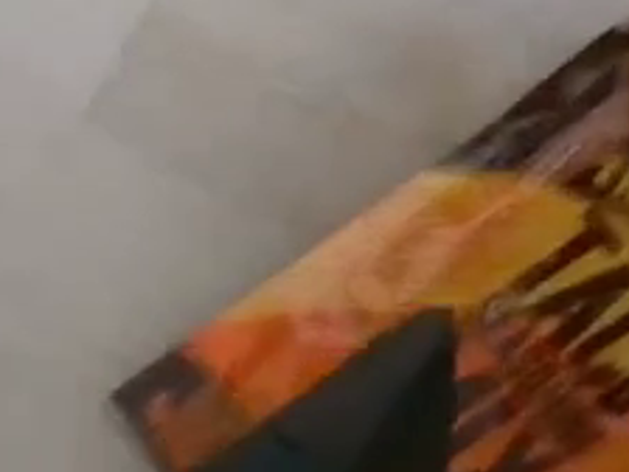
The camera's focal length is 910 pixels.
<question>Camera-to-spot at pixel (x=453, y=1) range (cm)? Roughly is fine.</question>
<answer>15</answer>
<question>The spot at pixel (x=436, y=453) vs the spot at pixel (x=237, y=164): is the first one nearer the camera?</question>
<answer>Yes.</answer>
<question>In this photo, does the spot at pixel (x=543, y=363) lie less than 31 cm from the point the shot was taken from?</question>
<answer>Yes.</answer>
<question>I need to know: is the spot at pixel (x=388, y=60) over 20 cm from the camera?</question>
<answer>No.</answer>
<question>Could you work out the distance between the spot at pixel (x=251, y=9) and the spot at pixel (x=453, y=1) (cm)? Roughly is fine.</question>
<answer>3</answer>
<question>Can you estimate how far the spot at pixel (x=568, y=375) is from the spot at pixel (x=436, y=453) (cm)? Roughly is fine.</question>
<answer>6</answer>
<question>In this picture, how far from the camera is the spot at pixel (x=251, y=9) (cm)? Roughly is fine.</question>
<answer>16</answer>
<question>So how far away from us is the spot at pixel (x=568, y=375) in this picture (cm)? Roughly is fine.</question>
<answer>14</answer>
